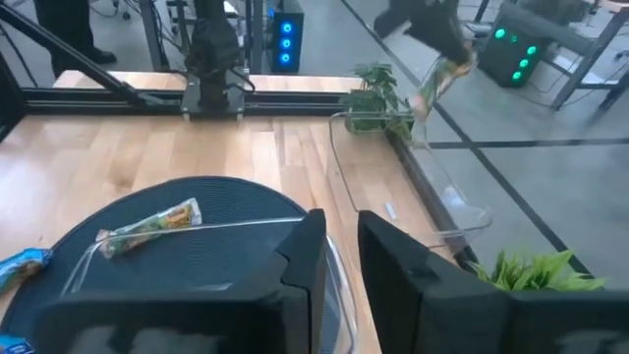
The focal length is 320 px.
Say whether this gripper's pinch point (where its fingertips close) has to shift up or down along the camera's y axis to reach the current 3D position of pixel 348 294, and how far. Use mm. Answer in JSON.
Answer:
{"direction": "down", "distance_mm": 136}

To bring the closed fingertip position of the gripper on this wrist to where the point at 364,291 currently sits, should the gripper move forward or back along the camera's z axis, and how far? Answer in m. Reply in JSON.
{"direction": "forward", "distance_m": 0.311}

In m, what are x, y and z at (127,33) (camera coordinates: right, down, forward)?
(-1.726, -1.314, 2.913)

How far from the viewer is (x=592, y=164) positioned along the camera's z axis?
2.211 m

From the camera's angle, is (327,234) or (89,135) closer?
(327,234)

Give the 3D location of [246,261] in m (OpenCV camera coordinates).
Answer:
(-0.091, 0.114, 0.429)

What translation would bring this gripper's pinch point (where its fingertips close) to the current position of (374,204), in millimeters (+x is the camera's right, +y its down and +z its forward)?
(92, 29, 429)

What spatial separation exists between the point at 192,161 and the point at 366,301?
372 millimetres

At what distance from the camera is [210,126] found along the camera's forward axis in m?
0.645

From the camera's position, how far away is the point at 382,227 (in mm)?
88

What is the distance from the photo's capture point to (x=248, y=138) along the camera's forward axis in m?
0.631

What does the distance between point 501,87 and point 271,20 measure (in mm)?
2214

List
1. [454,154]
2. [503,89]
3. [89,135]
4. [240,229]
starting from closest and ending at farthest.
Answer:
[240,229] < [89,135] < [454,154] < [503,89]

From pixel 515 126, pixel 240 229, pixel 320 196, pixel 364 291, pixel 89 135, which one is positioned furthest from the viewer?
pixel 515 126

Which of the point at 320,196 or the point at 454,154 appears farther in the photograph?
the point at 454,154

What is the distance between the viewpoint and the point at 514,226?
1691mm

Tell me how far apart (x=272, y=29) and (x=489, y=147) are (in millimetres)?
1852

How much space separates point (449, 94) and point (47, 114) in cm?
279.9

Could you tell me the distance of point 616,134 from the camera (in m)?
2.555

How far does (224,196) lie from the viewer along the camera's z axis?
0.512m

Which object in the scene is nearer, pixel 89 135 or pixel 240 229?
pixel 240 229

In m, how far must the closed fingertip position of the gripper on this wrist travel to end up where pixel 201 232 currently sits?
0.391

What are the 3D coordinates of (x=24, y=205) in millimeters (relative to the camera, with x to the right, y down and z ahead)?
(-420, 42, 456)

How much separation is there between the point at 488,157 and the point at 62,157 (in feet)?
7.427

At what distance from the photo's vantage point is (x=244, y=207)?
1.631 feet

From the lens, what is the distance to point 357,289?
421 millimetres

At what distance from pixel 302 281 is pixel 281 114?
0.664 metres
